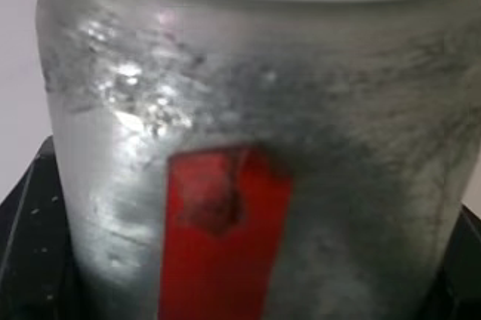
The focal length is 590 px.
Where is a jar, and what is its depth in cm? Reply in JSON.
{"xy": [265, 190], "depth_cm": 5.3}
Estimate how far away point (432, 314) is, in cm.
6.4
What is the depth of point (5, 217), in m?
0.07
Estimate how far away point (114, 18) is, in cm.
5.4
